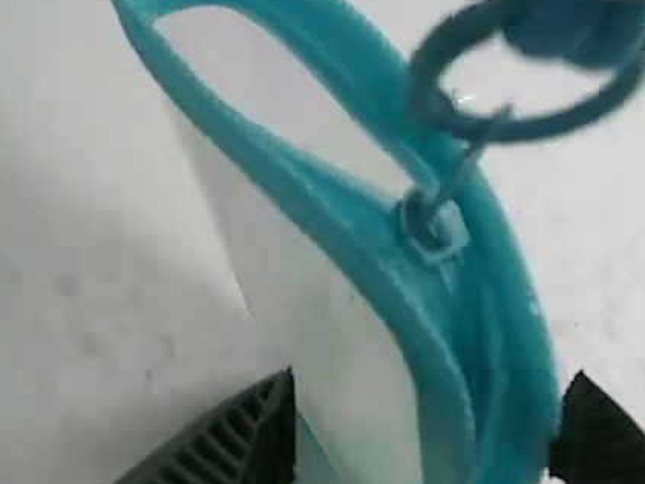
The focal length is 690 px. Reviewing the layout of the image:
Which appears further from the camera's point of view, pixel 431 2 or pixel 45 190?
pixel 431 2

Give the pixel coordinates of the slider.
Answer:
[435,228]

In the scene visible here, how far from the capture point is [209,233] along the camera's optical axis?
0.366 meters

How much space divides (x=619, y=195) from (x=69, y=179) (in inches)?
12.40

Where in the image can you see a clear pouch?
(330,340)

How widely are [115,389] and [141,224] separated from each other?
87mm

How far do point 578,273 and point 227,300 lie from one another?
19.4 cm

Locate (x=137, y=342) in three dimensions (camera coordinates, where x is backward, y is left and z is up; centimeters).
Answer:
(-33.4, 8.9, -4.8)

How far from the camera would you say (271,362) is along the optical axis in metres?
0.338

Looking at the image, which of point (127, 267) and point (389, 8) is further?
point (389, 8)

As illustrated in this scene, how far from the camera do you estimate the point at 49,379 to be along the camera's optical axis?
1.052 ft

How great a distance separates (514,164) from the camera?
41.4cm

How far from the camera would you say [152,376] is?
1.075 ft

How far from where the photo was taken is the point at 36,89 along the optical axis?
0.391 metres

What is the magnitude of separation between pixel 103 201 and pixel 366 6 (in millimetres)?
215

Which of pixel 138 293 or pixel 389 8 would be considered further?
pixel 389 8

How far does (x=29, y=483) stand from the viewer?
30.0 cm

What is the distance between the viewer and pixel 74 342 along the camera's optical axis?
1.082 feet

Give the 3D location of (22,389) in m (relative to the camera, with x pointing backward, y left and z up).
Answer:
(-0.317, 0.137, -0.067)
